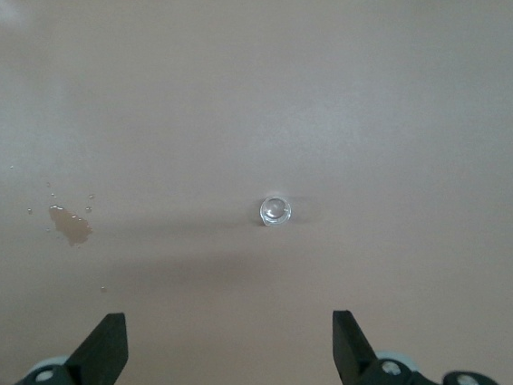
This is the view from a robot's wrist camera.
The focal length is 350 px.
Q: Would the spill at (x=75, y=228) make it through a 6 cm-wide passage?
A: Yes.
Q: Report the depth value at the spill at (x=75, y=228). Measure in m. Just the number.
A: 0.658
